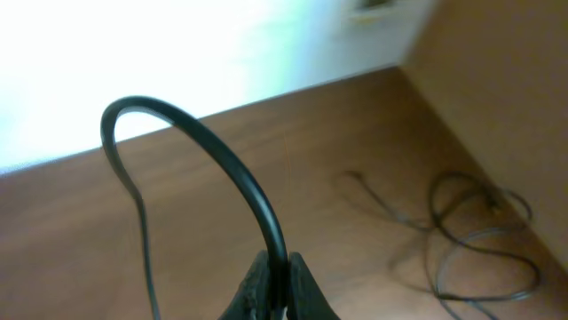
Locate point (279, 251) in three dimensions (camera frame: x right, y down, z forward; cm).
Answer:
(-0.1, 2.6, 8.1)

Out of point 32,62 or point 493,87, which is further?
point 493,87

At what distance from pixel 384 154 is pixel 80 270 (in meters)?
0.60

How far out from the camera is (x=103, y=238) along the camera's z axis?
483 millimetres

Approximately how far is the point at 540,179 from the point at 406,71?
1.237 feet

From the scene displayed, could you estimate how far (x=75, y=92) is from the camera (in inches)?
17.45

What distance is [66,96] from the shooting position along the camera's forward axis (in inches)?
17.40

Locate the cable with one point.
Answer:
[222,160]

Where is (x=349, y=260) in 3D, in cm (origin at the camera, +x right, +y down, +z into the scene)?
(11.8, 17.6, 50.0)

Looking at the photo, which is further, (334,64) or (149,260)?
(334,64)

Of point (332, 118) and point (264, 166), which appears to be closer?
point (264, 166)

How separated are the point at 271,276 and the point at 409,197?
55.6 centimetres

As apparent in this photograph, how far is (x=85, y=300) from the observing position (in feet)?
1.43

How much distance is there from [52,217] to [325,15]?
1.952 feet

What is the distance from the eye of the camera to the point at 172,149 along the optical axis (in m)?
0.57

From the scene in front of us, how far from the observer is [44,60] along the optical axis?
0.39 meters

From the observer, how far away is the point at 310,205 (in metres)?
0.54

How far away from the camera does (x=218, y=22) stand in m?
0.44
